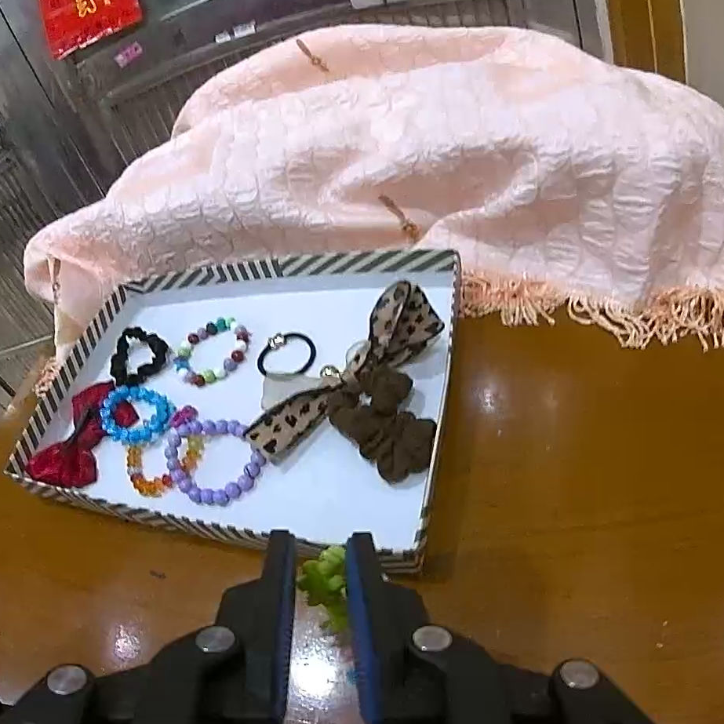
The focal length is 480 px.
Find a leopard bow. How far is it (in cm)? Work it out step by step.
Pixel: (405, 322)
Opposite edges: (267, 457), (426, 297)
Span in the image = sqrt((426 - 267)**2 + (457 - 297)**2) = 226 px
Physical span ~ 13.6 cm
Distance = focal length * physical span / span in the image = 480 * 13.6 / 226 = 28.9 cm
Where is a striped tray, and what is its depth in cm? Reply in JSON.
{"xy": [323, 496], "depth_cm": 27.7}
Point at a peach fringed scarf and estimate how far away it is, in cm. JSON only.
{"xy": [602, 191], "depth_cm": 25.2}
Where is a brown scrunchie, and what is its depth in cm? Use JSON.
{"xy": [388, 435], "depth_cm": 26.6}
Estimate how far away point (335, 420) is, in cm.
28.9
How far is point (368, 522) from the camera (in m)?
0.258
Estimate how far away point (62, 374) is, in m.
0.391
